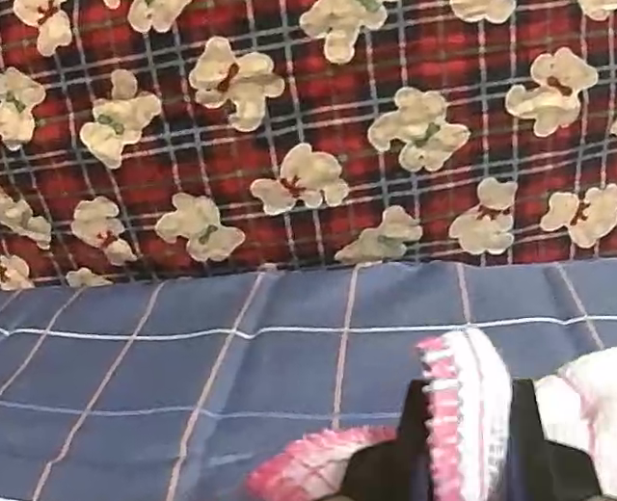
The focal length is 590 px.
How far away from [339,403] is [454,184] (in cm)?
20.8

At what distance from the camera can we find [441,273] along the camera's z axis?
0.48 meters

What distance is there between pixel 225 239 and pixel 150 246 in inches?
2.82

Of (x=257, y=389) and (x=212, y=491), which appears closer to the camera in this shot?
(x=212, y=491)

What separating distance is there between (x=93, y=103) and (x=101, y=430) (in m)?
0.25

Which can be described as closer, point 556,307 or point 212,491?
point 212,491

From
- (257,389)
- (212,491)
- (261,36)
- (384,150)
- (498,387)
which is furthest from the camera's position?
(384,150)

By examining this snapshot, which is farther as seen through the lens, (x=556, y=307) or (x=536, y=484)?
(x=556, y=307)

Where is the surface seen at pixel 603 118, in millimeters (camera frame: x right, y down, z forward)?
(234, -109, 426)

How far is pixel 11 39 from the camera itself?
1.407 ft

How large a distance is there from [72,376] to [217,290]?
14.7 centimetres

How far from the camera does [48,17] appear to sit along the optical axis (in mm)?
418

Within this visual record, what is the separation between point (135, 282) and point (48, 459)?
0.23 m

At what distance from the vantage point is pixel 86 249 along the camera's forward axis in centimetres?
53.2

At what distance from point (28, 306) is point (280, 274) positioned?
253 millimetres

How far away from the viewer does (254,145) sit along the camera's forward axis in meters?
0.46

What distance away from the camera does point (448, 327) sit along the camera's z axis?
0.41m

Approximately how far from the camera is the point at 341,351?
0.41m

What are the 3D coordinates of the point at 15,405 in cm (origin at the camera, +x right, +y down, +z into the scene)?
(-22.5, 11.0, 39.1)

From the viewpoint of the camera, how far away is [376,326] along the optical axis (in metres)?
0.43

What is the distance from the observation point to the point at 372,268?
50.0 centimetres

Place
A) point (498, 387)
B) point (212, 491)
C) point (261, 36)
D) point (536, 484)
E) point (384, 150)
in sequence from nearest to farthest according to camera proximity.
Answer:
point (536, 484), point (498, 387), point (212, 491), point (261, 36), point (384, 150)

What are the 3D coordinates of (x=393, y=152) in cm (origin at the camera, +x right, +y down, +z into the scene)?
(6.5, -7.6, 45.3)
